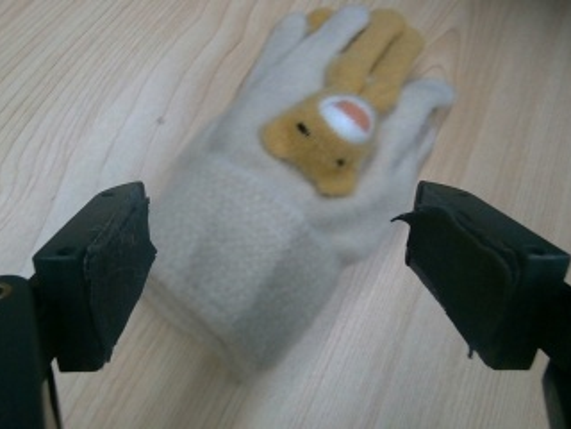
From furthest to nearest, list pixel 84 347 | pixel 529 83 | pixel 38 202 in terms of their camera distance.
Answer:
pixel 529 83 > pixel 38 202 > pixel 84 347

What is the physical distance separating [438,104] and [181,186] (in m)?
0.16

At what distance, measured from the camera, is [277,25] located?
0.23 m

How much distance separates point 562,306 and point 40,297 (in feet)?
0.31

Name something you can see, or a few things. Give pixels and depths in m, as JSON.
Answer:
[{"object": "glove", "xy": [295, 195], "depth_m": 0.142}]

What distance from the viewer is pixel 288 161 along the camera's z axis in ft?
0.48

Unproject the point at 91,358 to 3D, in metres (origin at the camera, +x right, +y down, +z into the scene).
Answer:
(-0.038, 0.028, 0.072)

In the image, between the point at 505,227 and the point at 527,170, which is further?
the point at 527,170

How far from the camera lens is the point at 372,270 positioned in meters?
0.19

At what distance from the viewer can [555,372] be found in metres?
0.07

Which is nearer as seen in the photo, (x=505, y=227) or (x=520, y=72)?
(x=505, y=227)

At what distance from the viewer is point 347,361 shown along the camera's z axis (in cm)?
17.0

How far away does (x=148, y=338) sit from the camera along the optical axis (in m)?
0.15

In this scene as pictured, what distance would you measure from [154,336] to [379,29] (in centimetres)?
18.9

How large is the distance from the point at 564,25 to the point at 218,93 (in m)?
0.27

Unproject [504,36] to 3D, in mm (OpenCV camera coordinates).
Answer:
(150, -123, 279)

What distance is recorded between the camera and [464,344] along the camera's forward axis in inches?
7.36

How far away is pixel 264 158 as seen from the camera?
5.68 inches
